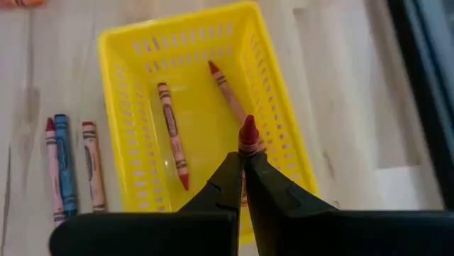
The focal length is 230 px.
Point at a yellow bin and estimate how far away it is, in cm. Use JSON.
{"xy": [128, 50], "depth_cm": 16.8}
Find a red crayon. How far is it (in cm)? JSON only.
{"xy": [247, 135], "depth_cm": 9.5}
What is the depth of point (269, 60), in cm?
15.8
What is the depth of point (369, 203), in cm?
19.2
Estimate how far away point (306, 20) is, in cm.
22.6
